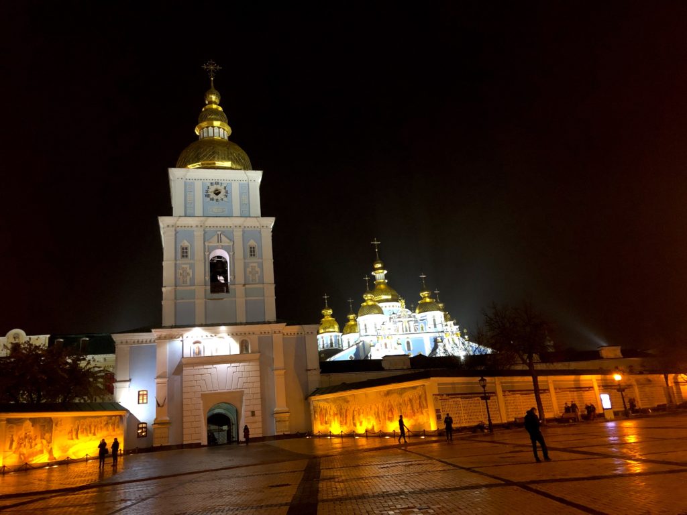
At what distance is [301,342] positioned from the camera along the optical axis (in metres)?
37.2

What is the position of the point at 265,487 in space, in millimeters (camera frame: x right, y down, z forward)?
(-1762, 5180, 11914)

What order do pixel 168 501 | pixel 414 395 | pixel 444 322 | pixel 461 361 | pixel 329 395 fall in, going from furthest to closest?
pixel 444 322
pixel 461 361
pixel 329 395
pixel 414 395
pixel 168 501

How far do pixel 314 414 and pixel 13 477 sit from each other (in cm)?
1925

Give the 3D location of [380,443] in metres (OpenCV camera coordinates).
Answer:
(1.58, 8.04, 22.81)

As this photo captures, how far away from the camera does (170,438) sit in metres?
32.1

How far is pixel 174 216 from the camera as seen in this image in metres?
36.4

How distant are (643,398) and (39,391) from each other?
3746 centimetres

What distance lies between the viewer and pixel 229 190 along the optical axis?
38438 mm

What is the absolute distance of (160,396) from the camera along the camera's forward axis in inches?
1286

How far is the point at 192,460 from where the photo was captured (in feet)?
70.6

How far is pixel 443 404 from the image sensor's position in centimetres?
2508

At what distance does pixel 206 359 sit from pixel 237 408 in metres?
3.79

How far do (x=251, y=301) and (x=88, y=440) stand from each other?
13691mm

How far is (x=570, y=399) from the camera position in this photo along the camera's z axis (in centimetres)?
3128

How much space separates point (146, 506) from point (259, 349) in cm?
2499

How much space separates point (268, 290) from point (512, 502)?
2973 centimetres

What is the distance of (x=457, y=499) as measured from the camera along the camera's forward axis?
8516mm

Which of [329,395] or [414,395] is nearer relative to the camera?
[414,395]

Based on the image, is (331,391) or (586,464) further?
(331,391)

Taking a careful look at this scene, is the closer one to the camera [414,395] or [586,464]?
[586,464]

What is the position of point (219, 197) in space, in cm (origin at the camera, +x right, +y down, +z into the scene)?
(-894, -433, 3816)

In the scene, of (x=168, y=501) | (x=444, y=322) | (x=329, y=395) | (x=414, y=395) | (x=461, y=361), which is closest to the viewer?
(x=168, y=501)
